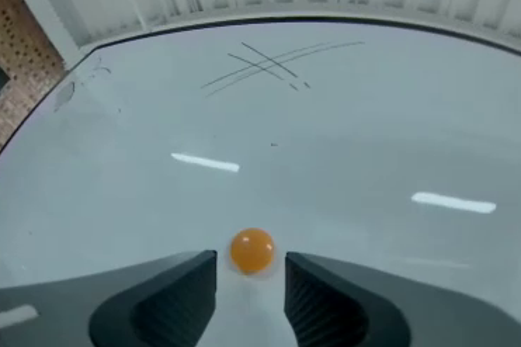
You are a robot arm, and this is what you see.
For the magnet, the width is 2.9 centimeters.
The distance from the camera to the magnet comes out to 13.1 centimeters.
